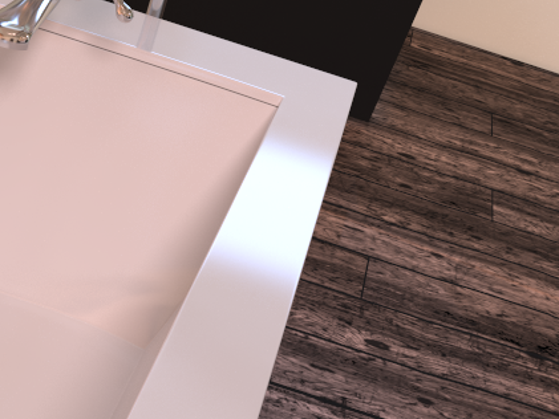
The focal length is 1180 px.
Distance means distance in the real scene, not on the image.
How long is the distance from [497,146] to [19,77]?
2.27 meters

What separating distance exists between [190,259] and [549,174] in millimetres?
2128

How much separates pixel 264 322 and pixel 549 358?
164 centimetres

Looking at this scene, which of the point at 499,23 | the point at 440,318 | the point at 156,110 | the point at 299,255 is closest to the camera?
the point at 299,255

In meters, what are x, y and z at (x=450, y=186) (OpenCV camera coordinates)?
(0.46, -0.06, 3.22)

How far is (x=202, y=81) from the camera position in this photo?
60.7 inches

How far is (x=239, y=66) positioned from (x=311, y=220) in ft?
1.33

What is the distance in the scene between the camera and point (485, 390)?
92.6 inches

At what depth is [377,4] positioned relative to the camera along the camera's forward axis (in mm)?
3300

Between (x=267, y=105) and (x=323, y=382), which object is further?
(x=323, y=382)

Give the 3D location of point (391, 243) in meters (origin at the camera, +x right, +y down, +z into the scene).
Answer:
(0.26, 0.08, 2.81)

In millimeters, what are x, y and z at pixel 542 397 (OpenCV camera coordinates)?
(534, 382, 2396)

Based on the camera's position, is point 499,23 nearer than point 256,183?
No

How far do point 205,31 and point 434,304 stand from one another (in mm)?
1208

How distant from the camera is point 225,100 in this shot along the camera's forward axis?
1.54 meters

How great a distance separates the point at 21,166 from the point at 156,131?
19 centimetres

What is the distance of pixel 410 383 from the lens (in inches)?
90.3

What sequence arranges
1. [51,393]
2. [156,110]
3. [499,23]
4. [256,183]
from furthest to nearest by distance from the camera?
1. [499,23]
2. [156,110]
3. [51,393]
4. [256,183]

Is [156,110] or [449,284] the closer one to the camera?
[156,110]

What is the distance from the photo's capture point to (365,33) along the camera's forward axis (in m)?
3.34

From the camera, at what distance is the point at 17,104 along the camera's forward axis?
61.6 inches

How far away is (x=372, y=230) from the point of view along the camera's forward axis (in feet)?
9.33

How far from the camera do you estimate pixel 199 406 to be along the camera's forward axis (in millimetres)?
900
